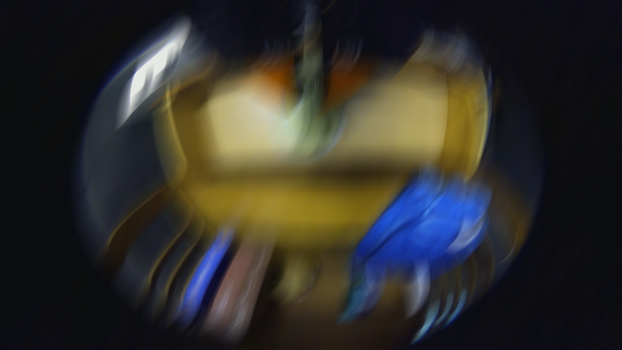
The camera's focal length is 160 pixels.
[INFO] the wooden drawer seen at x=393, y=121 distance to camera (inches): 9.4
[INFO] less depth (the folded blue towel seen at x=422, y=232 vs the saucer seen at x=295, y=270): folded blue towel
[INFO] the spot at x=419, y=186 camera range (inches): 5.3
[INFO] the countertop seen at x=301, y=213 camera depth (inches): 8.2
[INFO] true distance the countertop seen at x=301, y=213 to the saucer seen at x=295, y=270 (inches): 8.1
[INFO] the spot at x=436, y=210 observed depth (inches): 5.2
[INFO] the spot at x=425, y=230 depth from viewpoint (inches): 4.9
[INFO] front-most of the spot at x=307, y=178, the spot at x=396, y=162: spot at x=307, y=178
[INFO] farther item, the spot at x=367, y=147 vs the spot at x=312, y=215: spot at x=367, y=147
